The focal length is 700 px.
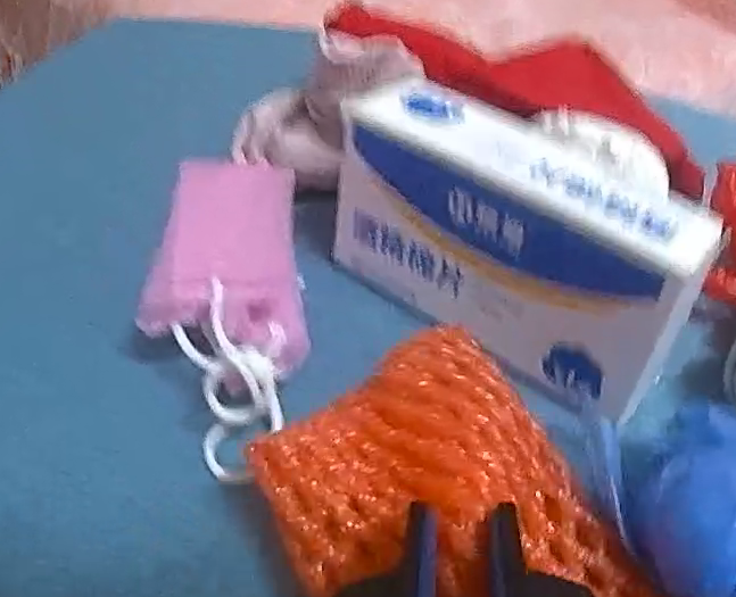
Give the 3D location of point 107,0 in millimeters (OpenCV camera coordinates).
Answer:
(-281, -315, 656)

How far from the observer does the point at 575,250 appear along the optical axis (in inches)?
6.44

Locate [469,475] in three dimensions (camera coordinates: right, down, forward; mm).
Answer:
(19, 33, 127)

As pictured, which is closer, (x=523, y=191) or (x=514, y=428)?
(x=514, y=428)

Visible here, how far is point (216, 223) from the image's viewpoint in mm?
200

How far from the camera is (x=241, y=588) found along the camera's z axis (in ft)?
0.465

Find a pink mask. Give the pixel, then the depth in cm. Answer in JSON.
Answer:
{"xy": [229, 260], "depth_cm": 18.6}

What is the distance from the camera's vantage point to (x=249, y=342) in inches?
6.96

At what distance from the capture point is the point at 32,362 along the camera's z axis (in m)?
0.188

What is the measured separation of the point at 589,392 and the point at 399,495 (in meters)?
0.075

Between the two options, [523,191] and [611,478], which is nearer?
[611,478]

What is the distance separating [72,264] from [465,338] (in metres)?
0.140

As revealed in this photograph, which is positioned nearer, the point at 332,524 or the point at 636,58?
the point at 332,524

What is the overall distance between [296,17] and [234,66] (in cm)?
20.7

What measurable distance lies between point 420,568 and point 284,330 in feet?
0.319

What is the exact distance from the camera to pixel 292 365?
18.4 centimetres

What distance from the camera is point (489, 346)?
0.196 metres

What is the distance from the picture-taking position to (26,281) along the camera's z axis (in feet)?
0.707

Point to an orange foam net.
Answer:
[422,454]
